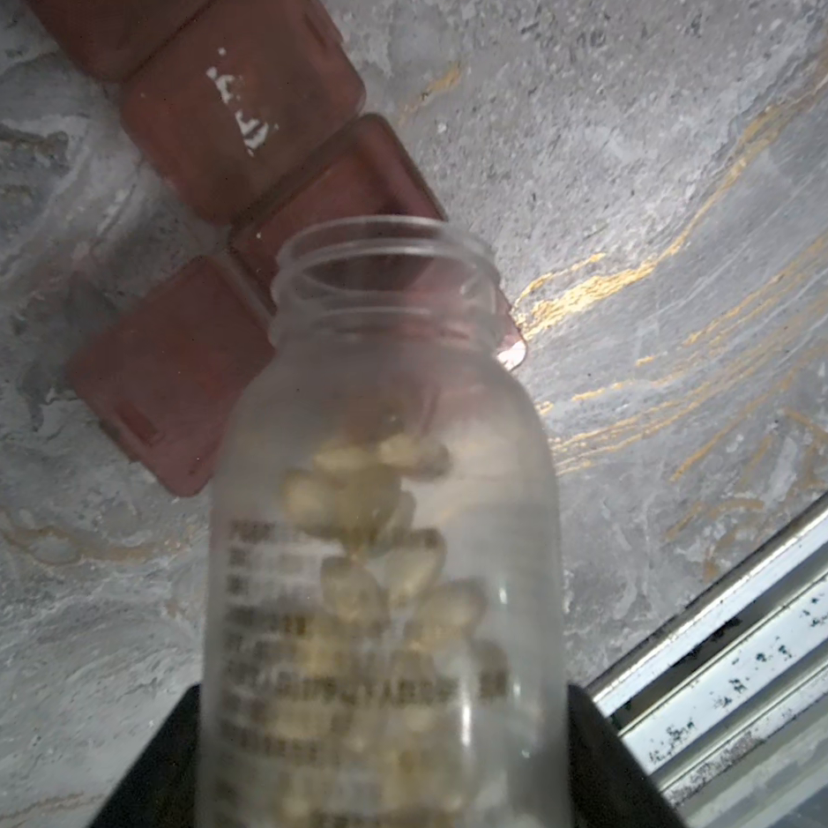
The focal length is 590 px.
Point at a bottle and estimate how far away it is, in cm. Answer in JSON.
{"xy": [384, 760], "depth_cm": 6.4}
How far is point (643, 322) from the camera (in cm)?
15.1
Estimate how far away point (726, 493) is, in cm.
16.9
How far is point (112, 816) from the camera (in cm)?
7.1
